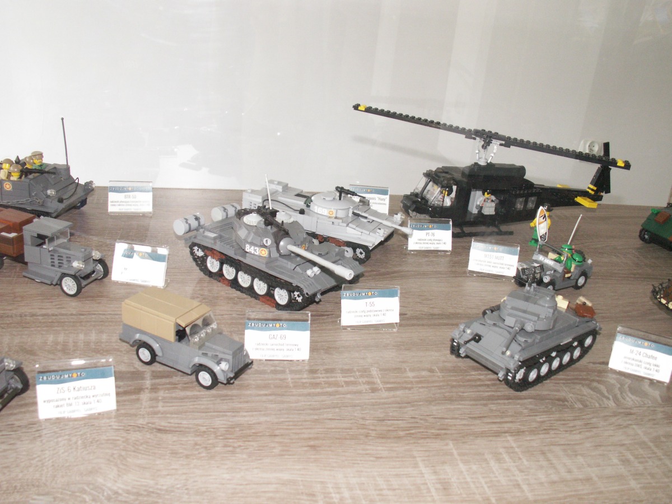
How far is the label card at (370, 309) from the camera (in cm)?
60.6
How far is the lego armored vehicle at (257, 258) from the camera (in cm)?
67.2
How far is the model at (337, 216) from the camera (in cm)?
79.8
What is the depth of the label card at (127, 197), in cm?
82.5
